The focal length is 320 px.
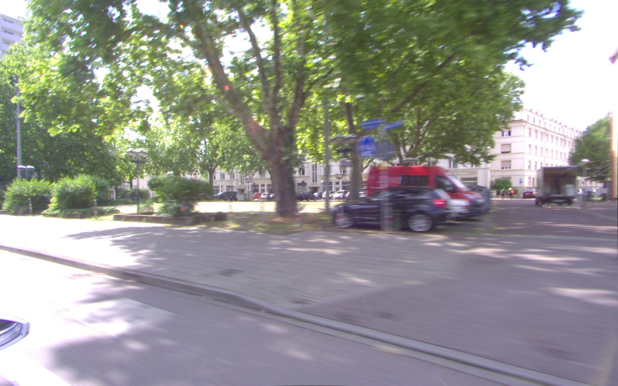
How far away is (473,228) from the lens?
11390mm

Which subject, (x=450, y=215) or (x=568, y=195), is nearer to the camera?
(x=450, y=215)

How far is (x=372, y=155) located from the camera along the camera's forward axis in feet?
29.4

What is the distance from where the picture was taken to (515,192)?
5626 cm

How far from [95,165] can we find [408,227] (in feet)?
161

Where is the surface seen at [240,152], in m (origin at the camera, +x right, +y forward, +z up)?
(-10.09, 46.44, 6.49)

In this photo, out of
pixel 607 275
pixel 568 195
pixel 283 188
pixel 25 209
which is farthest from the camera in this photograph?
pixel 568 195

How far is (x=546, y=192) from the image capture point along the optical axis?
25.3 metres

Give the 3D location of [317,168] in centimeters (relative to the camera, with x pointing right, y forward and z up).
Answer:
(184, 7037, 648)

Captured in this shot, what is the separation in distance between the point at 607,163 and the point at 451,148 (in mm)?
18923

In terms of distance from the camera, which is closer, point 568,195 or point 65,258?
point 65,258

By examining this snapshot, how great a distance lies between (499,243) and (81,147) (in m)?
52.3

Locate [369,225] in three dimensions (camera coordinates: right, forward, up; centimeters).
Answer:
(209, 1102, -90)

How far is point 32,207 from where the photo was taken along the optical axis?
2204cm

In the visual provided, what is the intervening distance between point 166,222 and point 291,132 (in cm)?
668

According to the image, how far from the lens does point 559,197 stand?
24.7 m

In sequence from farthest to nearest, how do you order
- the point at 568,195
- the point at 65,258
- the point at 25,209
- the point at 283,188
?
the point at 568,195
the point at 25,209
the point at 283,188
the point at 65,258

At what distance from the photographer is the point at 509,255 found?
6701 mm

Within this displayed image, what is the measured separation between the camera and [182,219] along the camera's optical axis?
13190mm

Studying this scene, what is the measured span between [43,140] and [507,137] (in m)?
71.5

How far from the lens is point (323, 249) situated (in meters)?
7.65

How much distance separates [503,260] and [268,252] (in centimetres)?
498

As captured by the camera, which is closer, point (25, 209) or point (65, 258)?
point (65, 258)
